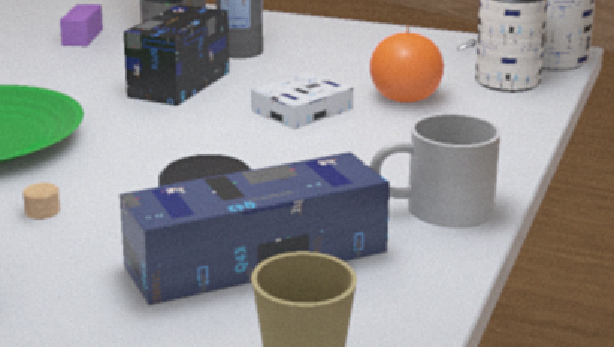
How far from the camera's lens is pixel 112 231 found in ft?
2.92

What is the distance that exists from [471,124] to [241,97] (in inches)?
13.20

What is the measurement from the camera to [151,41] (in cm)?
114.1

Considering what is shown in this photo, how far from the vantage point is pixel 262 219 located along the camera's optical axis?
0.80 m

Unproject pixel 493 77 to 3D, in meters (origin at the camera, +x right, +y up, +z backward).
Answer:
(0.211, 0.110, -1.203)

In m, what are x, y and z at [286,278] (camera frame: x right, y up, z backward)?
(-0.014, -0.070, -0.702)

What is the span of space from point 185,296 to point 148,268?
4.2 cm

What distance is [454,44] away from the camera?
4.501 ft

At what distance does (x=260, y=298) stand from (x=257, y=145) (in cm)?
41.9

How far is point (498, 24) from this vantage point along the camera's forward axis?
1177mm

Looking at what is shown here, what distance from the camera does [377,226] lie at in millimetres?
849

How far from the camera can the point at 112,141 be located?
107.0 centimetres

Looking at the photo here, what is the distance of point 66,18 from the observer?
4.418ft

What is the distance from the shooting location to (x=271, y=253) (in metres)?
0.81

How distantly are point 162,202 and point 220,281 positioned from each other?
75 mm

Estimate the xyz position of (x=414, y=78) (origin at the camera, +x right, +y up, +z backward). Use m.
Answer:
(0.115, 0.102, -1.133)
